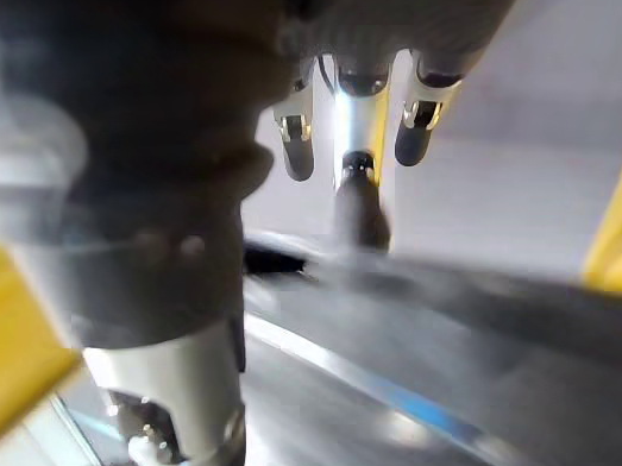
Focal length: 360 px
If you stretched a string from the surface at [171, 342] straight to the surface at [162, 338], how long would it be?
Answer: ~0.2 cm
Is the surface at [6, 45] set back farther from the camera than the surface at [171, 342]?
Answer: Nope
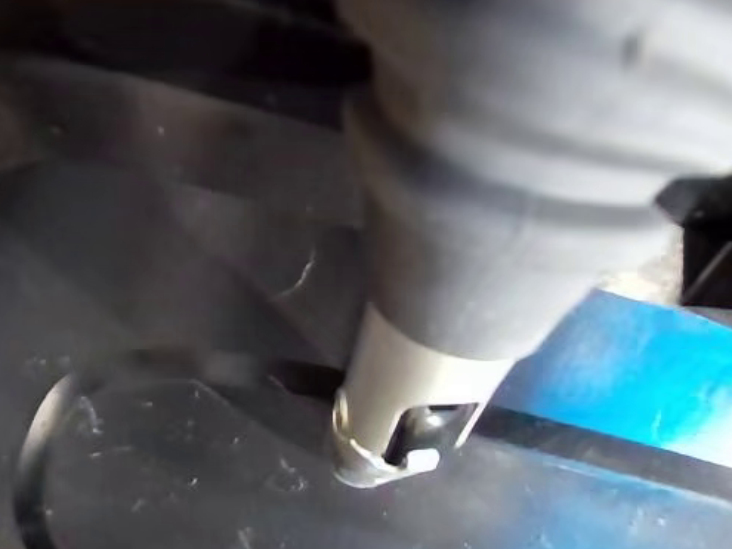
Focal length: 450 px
If you stretched a string from the surface at [428, 317] straight to the surface at [472, 39], how long would it be?
Answer: ~4.4 cm
Is the surface at [426, 540] set back farther from the camera than the surface at [472, 39]?
Answer: Yep
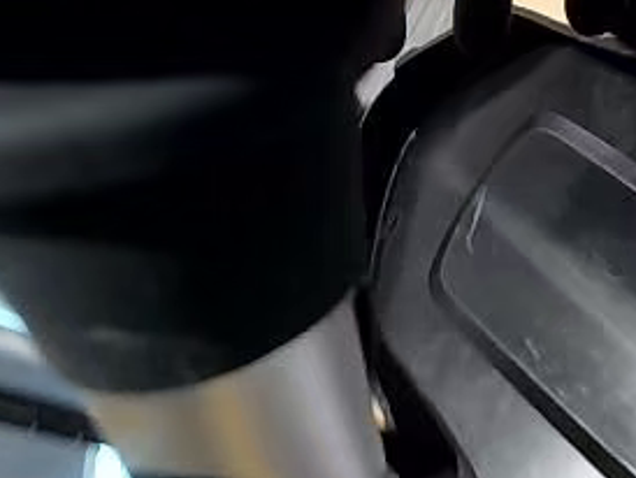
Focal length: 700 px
If you stretched a string from the surface at [479, 430] straight to the surface at [477, 261], how long would it be?
Answer: ~6.1 cm
Is the surface at [228, 77] set back farther from the camera than the surface at [437, 423]?
Answer: Nope
